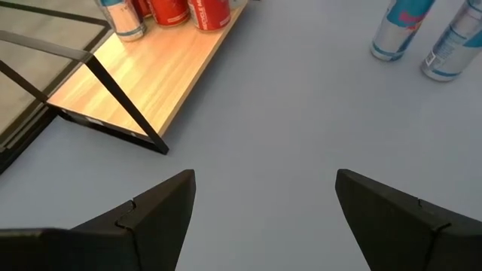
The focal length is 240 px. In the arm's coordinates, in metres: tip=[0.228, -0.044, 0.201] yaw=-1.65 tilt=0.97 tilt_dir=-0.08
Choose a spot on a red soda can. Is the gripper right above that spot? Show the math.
Red soda can: pixel (169, 10)
Where the gripper would land: (252, 257)
Offset right in the image ≈ -0.130 m
Offset up in the image ≈ 0.348 m
Image right, in the arm's axes = (cos(yaw), sin(yaw)) = (cos(-1.65), sin(-1.65)) = (-0.079, -0.997)
Image up, in the arm's axes = (-sin(yaw), cos(yaw)) = (0.997, -0.079)
Move = offset right * image right + offset up * image up = -0.130 * (-0.079, -0.997) + 0.348 * (0.997, -0.079) = (0.357, 0.102) m
New position = tip + move = (0.228, -0.044) + (0.357, 0.102) = (0.585, 0.058) m
Length of the move = sqrt(0.357^2 + 0.102^2) = 0.371 m
Lined up (within 0.02 m)? 0.371 >= 0.02, so no
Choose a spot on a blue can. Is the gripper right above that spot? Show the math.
Blue can: pixel (407, 11)
Where the gripper would land: (252, 257)
Offset right in the image ≈ 0.213 m
Offset up in the image ≈ 0.282 m
Image right, in the arm's axes = (cos(yaw), sin(yaw)) = (cos(-1.65), sin(-1.65)) = (-0.079, -0.997)
Image up, in the arm's axes = (-sin(yaw), cos(yaw)) = (0.997, -0.079)
Move = offset right * image right + offset up * image up = 0.213 * (-0.079, -0.997) + 0.282 * (0.997, -0.079) = (0.264, -0.235) m
New position = tip + move = (0.228, -0.044) + (0.264, -0.235) = (0.492, -0.279) m
Length of the move = sqrt(0.264^2 + (-0.235)^2) = 0.353 m
Lined up (within 0.02 m)? 0.353 >= 0.02, so no
